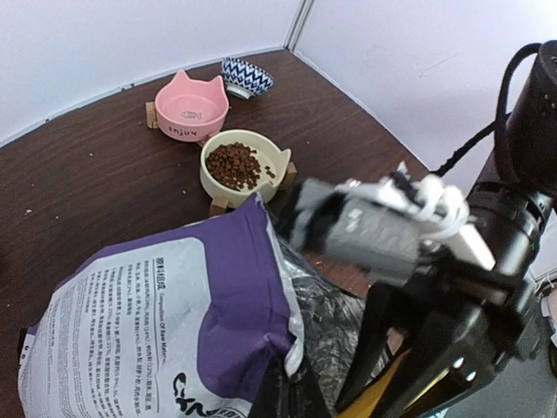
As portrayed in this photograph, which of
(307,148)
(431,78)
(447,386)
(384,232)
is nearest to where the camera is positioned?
(384,232)

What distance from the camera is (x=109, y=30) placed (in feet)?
1.294

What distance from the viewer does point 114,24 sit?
1.291ft

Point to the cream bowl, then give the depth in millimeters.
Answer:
(278, 155), 450 millimeters

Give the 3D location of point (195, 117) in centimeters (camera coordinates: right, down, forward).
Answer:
(-15.7, -17.3, 47.2)

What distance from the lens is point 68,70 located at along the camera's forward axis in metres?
0.388

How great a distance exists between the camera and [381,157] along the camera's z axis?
24.29 inches

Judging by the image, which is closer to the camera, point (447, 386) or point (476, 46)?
point (447, 386)

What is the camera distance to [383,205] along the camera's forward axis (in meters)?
0.094

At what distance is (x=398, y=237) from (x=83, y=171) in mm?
462

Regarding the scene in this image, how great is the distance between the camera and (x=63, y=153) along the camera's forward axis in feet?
1.255

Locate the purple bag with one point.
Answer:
(174,323)

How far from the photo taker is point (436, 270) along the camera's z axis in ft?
0.419

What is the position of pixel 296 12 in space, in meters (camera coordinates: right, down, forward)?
(0.030, -0.591, 0.703)

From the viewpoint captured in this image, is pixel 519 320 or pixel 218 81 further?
pixel 218 81

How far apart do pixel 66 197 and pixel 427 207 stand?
45.6cm

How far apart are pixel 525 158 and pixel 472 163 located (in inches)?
25.10

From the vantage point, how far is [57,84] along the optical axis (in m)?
0.391

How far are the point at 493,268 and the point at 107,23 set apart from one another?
62.4 cm
